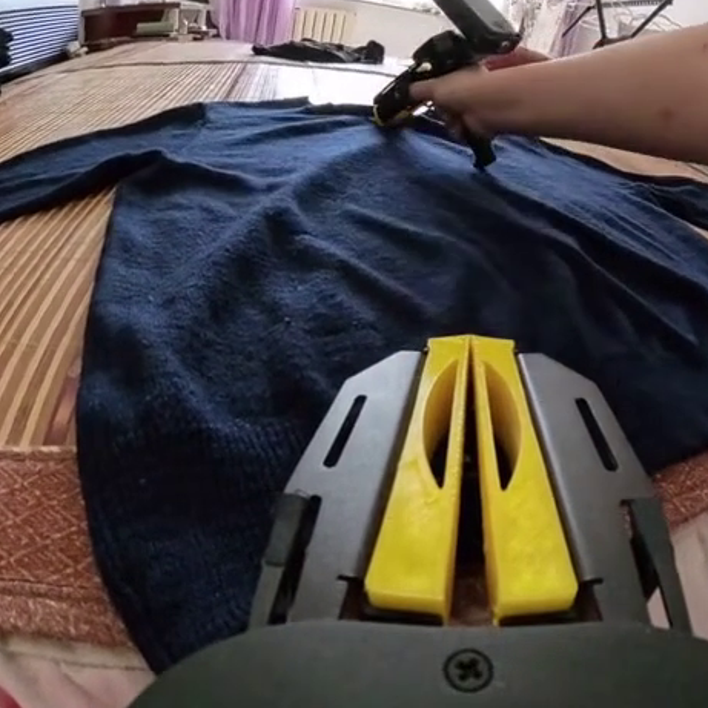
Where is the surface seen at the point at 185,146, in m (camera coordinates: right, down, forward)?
(-0.212, -0.240, 0.474)

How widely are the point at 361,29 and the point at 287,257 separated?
485.4 centimetres

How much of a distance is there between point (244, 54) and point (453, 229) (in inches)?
52.64

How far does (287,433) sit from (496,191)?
14.85 inches

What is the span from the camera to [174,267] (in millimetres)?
279

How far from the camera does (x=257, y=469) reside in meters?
0.17

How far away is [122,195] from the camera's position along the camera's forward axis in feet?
1.17

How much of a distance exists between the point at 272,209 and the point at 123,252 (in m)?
0.12

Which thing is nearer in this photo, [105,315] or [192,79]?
[105,315]

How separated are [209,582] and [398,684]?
0.11m

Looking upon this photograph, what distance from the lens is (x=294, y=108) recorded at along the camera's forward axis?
0.66 meters

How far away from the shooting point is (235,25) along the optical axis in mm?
3550

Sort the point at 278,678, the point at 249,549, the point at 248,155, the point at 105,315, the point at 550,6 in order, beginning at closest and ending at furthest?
the point at 278,678 < the point at 249,549 < the point at 105,315 < the point at 248,155 < the point at 550,6

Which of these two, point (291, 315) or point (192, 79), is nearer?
point (291, 315)

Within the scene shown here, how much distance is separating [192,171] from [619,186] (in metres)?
0.59

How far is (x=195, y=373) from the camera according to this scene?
0.674ft

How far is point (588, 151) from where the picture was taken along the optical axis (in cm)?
69.7

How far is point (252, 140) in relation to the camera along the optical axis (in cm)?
50.2

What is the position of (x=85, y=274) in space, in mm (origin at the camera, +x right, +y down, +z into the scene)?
(-189, -52, 274)

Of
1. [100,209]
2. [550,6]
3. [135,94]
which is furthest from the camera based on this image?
[550,6]

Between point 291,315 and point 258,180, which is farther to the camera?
point 258,180

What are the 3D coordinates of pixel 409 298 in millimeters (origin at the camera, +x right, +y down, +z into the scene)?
(33, -34, 262)

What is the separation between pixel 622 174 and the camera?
2.006 feet
